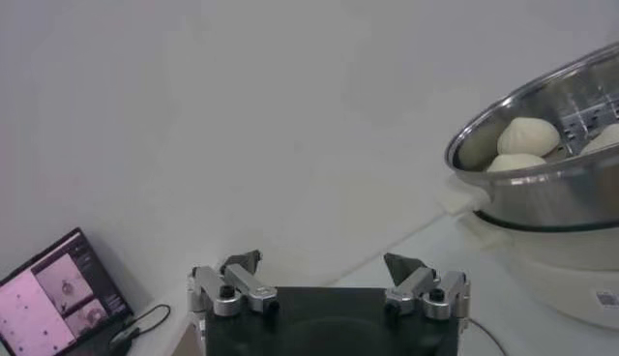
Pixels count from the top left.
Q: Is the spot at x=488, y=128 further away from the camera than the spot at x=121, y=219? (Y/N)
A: N.
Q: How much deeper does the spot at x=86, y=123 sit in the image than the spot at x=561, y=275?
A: 0.381 metres.
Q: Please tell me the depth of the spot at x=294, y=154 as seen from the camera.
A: 0.716 metres.
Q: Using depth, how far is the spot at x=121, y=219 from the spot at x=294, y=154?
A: 0.456 metres.
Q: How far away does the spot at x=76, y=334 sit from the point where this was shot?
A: 0.801 metres.
